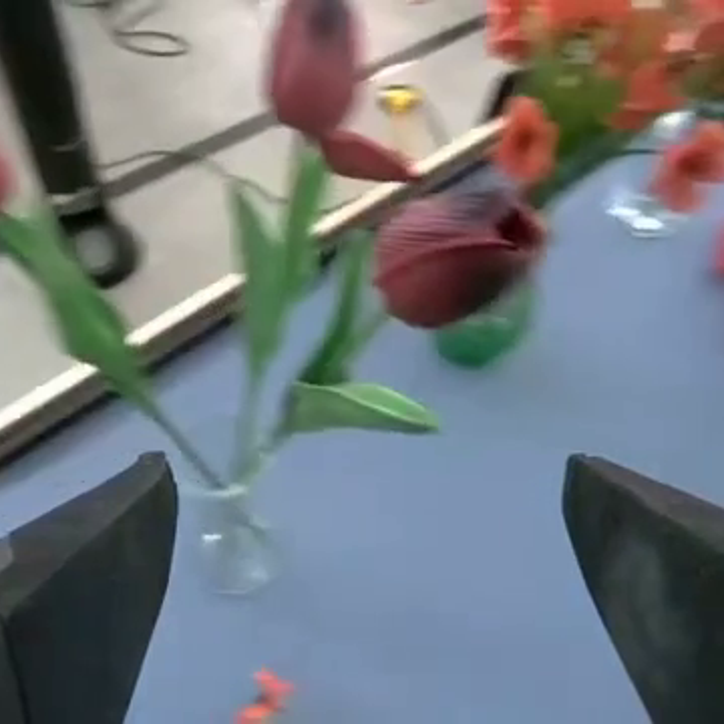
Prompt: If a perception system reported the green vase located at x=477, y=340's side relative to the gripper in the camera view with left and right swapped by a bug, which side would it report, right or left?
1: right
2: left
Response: 2: left

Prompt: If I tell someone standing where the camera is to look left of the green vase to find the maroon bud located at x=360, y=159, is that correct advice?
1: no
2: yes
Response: 2: yes

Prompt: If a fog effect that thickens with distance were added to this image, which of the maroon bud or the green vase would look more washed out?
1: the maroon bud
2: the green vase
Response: 2: the green vase

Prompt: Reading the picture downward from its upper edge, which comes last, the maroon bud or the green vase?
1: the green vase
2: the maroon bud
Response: 1: the green vase

